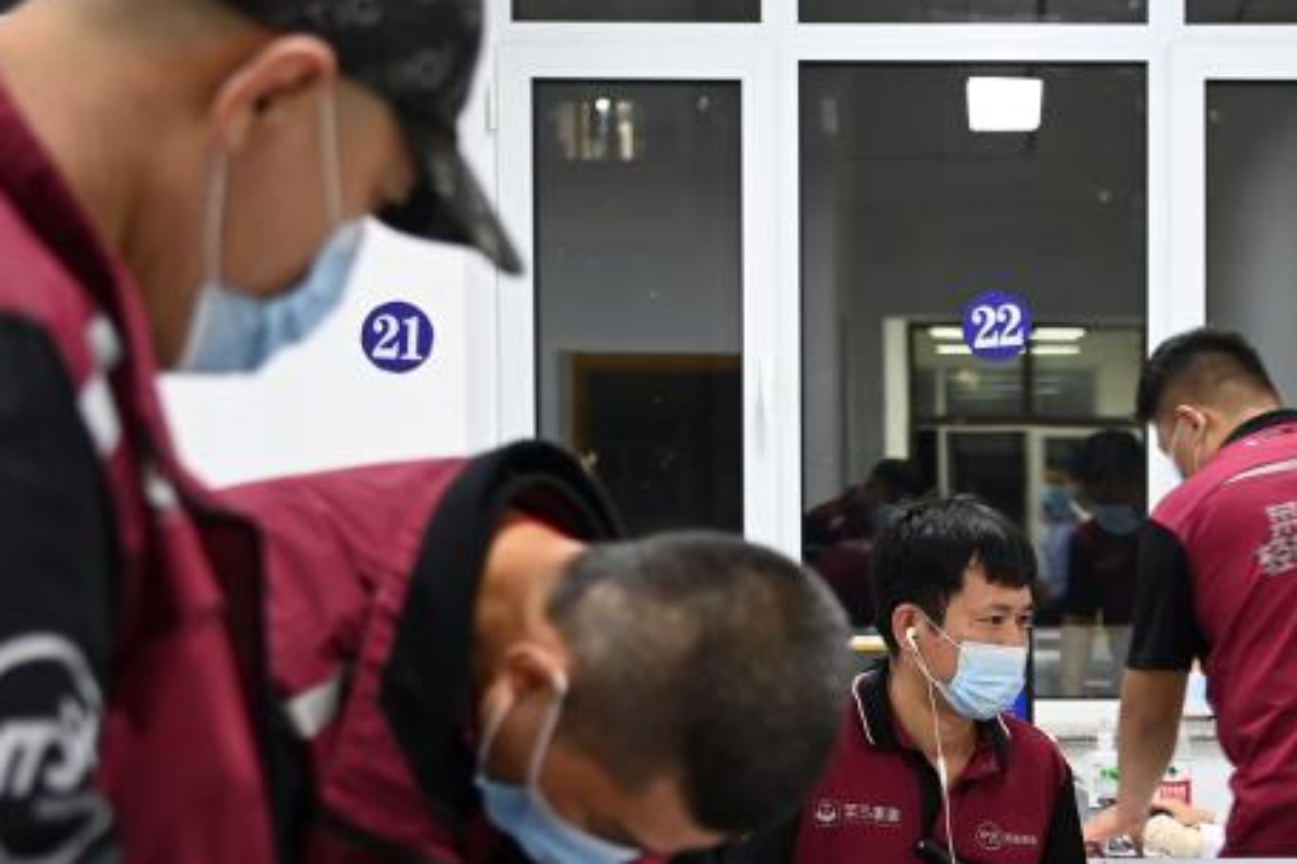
What's the distance from my viewpoint to the blue face mask near <275, 317>? Give it in cm. 167 cm
What's the camera's distance to point <360, 862>? Give it in cm. 181 cm
What distance separates point <354, 819> from the camera? Give it in cm. 176 cm
What's the depth of point <480, 600> in this frame? Give it in cm. 183 cm
Camera distance of point <514, 834>? Give it in cm. 186 cm
